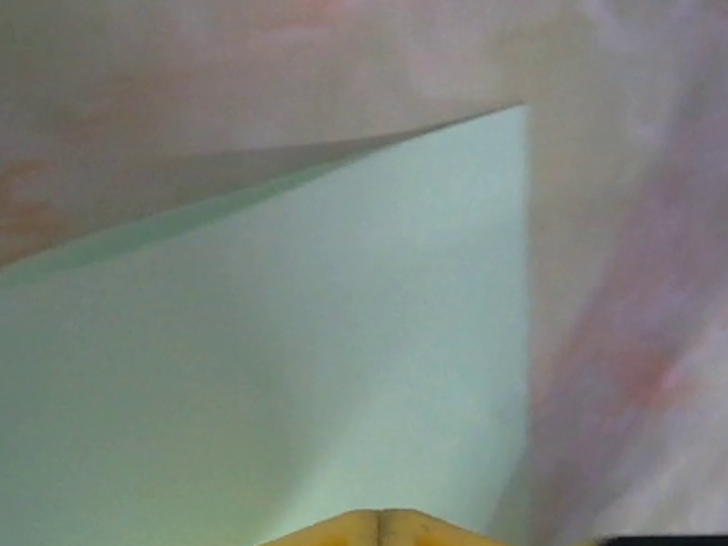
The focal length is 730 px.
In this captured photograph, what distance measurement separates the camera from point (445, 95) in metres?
0.113

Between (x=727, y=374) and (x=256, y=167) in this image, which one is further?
(x=727, y=374)

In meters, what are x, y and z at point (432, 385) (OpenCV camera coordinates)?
(0.012, 0.020, 0.127)

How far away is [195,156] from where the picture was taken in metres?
0.086

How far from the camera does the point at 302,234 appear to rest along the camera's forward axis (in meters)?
0.100

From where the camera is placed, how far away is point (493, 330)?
13.6 centimetres

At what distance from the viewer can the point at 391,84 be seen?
10.5cm

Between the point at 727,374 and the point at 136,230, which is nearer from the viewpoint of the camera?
the point at 136,230

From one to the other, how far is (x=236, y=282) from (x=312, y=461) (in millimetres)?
34

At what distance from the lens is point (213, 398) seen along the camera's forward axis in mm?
96

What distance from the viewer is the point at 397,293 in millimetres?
116

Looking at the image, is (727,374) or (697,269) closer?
(697,269)

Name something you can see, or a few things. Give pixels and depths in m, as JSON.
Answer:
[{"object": "sheet", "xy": [243, 367], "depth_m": 0.098}]

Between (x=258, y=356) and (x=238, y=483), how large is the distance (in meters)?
0.019

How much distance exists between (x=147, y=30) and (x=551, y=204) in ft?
0.280

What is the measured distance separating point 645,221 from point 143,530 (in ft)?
0.418

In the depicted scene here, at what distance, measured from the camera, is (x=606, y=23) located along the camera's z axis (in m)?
0.138

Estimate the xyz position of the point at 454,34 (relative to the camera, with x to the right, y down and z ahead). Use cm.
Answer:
(1.4, -3.6, 11.1)
